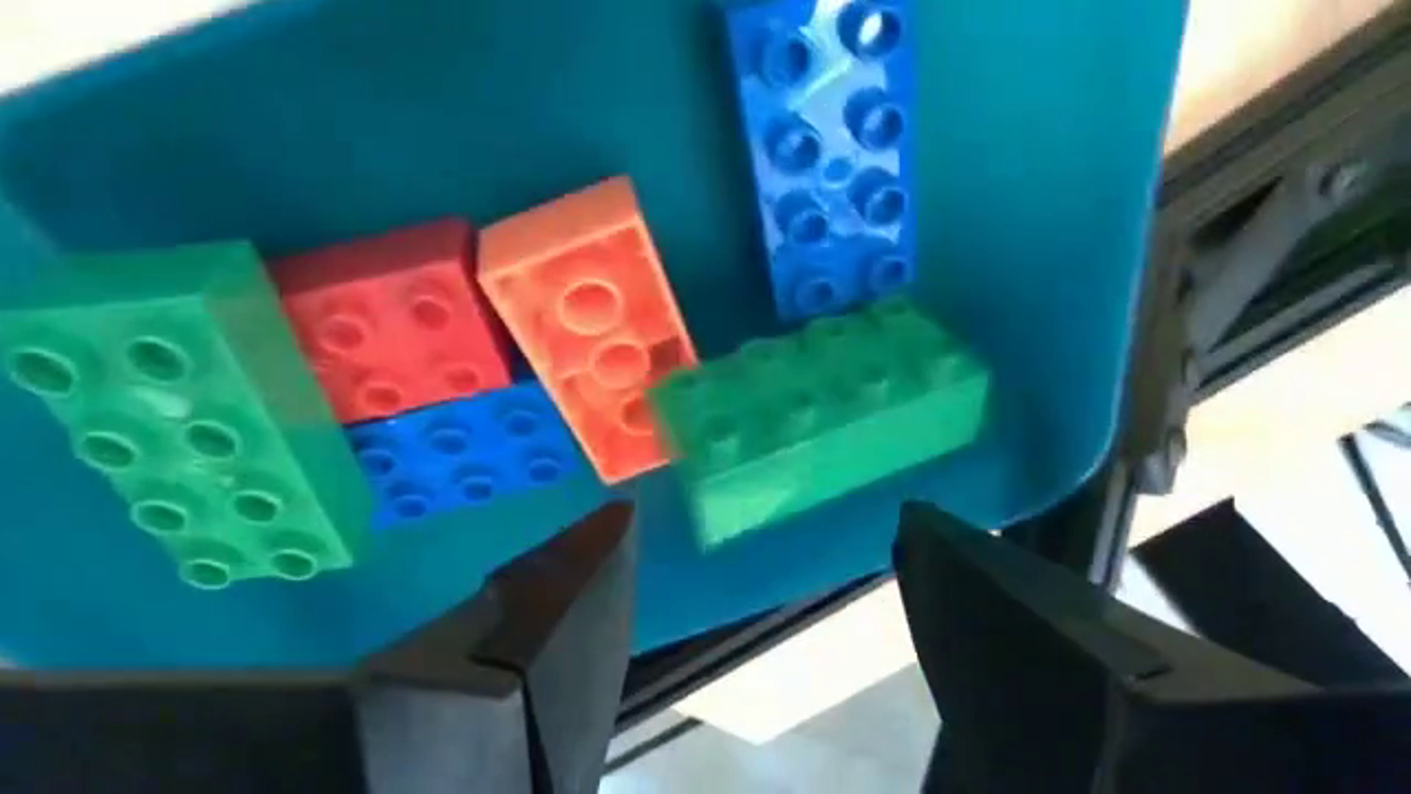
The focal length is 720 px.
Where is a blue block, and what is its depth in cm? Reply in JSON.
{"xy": [821, 54], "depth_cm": 11.6}
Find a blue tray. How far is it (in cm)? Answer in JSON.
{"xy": [316, 122], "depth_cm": 12.7}
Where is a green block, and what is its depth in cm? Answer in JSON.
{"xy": [148, 345], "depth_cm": 11.3}
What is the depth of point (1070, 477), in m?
0.136
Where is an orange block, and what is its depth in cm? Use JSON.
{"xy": [569, 276], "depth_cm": 13.3}
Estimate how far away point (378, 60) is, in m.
0.123
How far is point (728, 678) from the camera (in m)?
0.294
